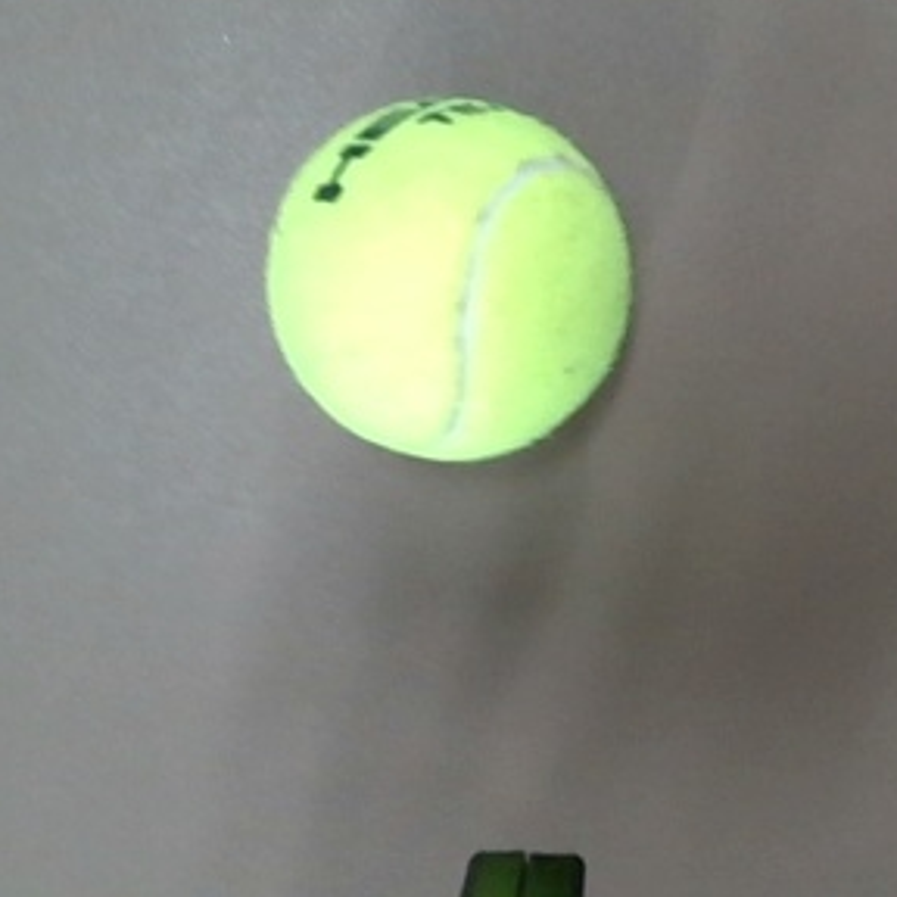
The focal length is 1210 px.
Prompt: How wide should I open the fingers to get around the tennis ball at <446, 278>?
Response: 6.3 centimetres

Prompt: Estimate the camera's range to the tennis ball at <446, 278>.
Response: 19.7 centimetres

